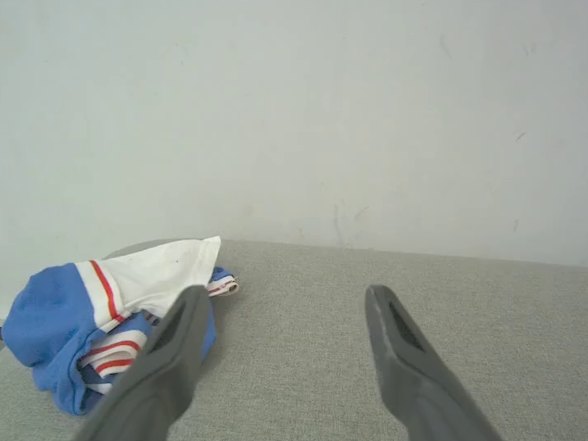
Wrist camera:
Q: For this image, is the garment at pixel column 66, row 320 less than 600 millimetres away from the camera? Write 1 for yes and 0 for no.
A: 1
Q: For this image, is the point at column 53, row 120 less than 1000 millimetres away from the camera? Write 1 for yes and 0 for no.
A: 1
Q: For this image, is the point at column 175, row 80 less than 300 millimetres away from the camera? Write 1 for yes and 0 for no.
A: 0
